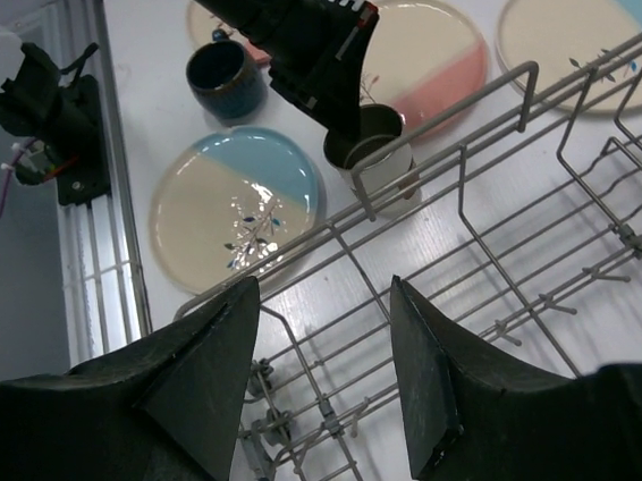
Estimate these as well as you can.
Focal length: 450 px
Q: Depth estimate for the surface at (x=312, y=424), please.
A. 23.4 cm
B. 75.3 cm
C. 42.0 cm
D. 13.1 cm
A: C. 42.0 cm
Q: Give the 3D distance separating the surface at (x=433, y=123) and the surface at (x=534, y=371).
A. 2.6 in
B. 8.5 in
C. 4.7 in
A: B. 8.5 in
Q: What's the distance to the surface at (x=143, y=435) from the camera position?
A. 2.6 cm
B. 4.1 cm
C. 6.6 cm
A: C. 6.6 cm
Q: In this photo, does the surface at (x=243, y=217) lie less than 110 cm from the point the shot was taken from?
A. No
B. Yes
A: B. Yes
